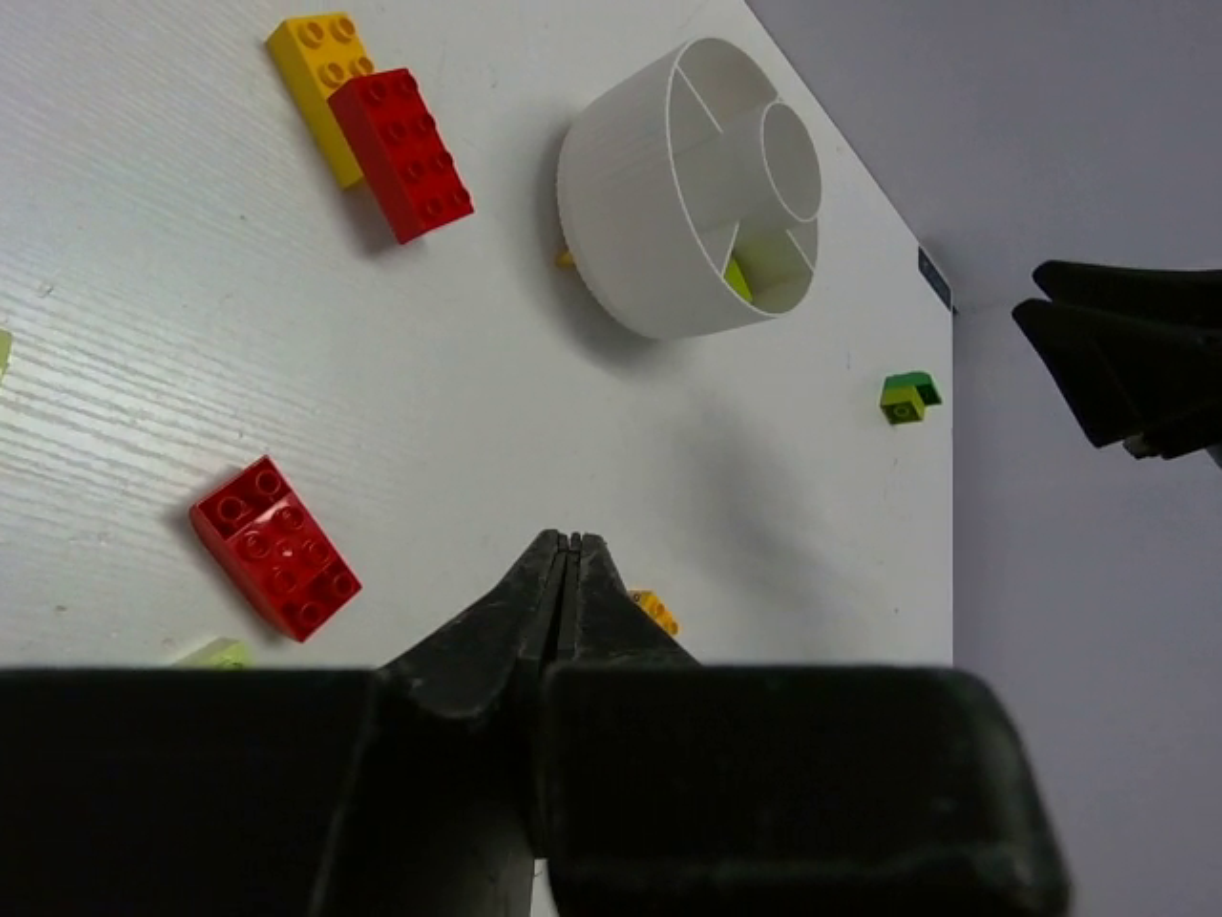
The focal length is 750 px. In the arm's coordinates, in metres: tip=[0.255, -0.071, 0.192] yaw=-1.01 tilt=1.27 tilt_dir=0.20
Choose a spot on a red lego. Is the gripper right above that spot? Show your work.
Red lego: at (252, 524)
Where the gripper would land: (205, 581)
Gap right in the image: about 0.006 m
Gap up in the image: about 0.020 m
Image right, in the arm's axes = (cos(yaw), sin(yaw)) = (cos(-1.01), sin(-1.01)) = (0.532, -0.847)
Image up, in the arm's axes = (-sin(yaw), cos(yaw)) = (0.847, 0.532)
Move = gap right * image right + gap up * image up = 0.006 * (0.532, -0.847) + 0.020 * (0.847, 0.532) = (0.020, 0.006) m
New position = tip + move = (0.255, -0.071) + (0.020, 0.006) = (0.275, -0.065) m
Distance to move = sqrt(0.020^2 + 0.006^2) = 0.021 m
Lined up (within 0.02 m)? 0.021 >= 0.02, so no
